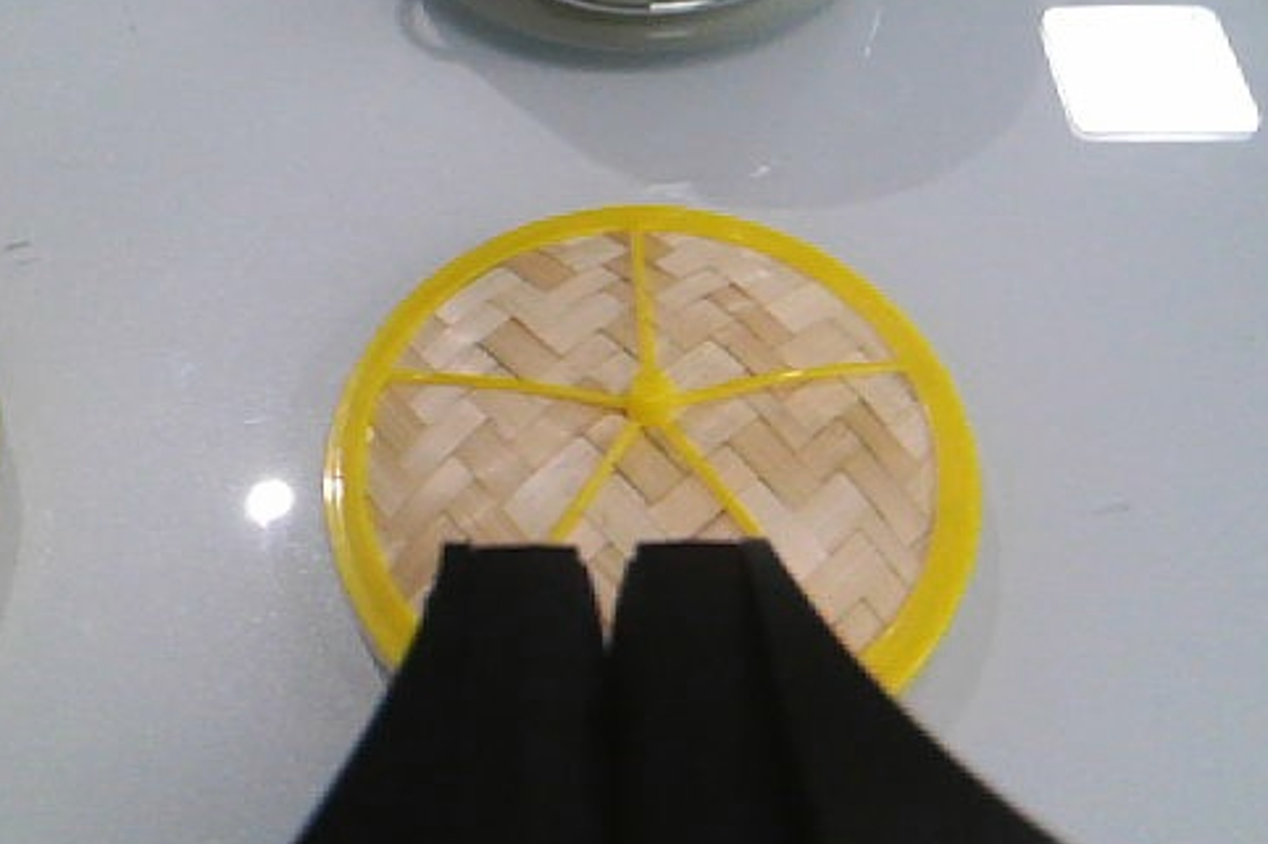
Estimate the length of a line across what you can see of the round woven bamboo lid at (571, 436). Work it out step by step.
Physical size ≈ 21.8 cm
Edges: (335, 424), (973, 458)
Apparent size = √((973 - 335)² + (458 - 424)²) = 639 px
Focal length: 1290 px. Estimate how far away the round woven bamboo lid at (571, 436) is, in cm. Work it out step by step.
Distance = focal length · physical size / apparent size = 1290 · 21.8 / 639 = 44.0 cm
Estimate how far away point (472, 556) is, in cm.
11.3
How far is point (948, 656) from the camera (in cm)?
41.4
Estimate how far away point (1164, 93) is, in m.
0.58
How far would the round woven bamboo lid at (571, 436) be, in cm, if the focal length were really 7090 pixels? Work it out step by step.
Distance = focal length · physical size / apparent size = 7090 · 21.8 / 639 = 241.9 cm
